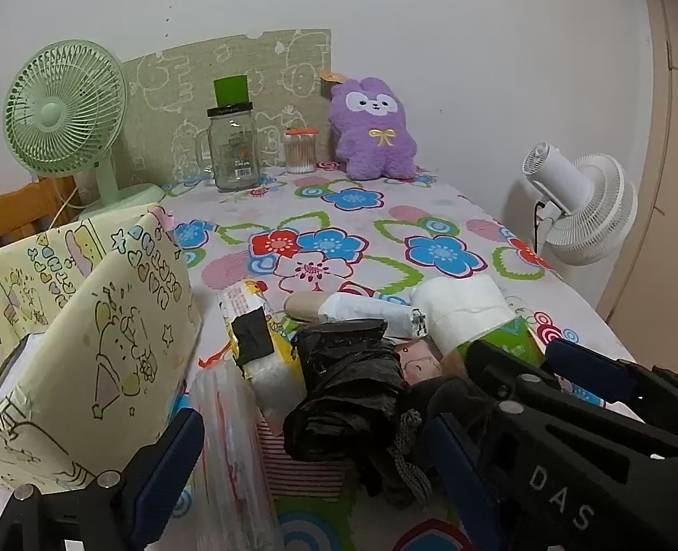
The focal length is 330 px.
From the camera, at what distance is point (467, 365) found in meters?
0.135

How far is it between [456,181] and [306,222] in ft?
1.613

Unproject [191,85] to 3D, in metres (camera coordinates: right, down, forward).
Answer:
(-0.265, -0.374, 0.508)

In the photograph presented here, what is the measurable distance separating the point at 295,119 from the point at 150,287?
0.542 metres

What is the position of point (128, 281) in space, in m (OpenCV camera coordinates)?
(-0.093, 0.000, 0.126)

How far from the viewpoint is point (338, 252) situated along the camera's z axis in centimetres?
31.4

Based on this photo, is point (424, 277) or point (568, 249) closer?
point (424, 277)

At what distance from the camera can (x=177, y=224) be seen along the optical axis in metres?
0.390

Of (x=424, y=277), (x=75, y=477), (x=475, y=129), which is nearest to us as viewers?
(x=75, y=477)

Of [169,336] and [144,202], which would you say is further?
[144,202]

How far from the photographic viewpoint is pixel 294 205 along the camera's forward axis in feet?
1.399

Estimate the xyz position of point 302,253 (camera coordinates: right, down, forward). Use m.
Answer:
(-0.035, -0.021, 0.315)

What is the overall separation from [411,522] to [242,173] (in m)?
0.493

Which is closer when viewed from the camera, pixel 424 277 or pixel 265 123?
pixel 424 277

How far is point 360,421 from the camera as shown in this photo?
10.4 centimetres

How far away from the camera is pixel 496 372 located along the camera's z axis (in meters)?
0.111

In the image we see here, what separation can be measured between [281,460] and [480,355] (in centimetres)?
10.6

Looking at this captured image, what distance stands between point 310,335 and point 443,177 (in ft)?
2.154

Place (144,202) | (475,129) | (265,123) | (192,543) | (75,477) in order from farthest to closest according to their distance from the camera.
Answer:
(475,129) > (265,123) > (144,202) > (192,543) > (75,477)

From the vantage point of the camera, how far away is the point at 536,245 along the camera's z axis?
0.655m

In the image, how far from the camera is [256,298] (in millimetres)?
169

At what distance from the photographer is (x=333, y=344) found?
0.516ft

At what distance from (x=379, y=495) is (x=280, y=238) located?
271 mm
